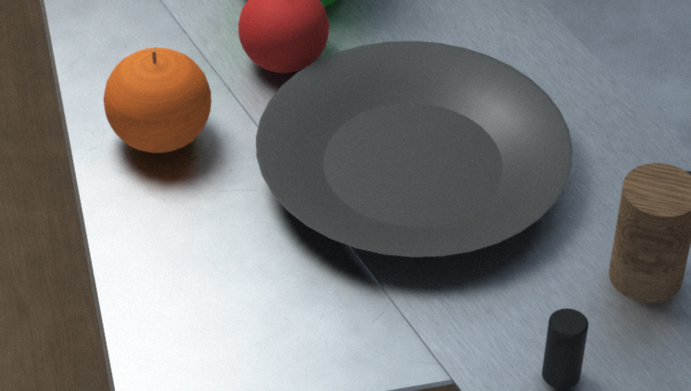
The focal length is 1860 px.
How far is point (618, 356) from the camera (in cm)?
116.5
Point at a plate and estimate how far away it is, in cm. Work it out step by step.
Position in the image: (414, 148)
Edges: (256, 149), (572, 149)
Apparent size = 572 - 256 = 316 px
True size ~ 21.5 cm
Distance = focal length * true size / apparent size = 1860 * 21.5 / 316 = 126.6 cm
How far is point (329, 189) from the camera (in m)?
1.262
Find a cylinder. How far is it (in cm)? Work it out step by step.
Position in the image: (652, 233)
Edges: (642, 302), (664, 163)
Apparent size = sqrt((664 - 642)**2 + (302 - 163)**2) = 141 px
True size ~ 9.2 cm
Distance = focal length * true size / apparent size = 1860 * 9.2 / 141 = 121.4 cm
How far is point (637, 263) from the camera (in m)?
1.177
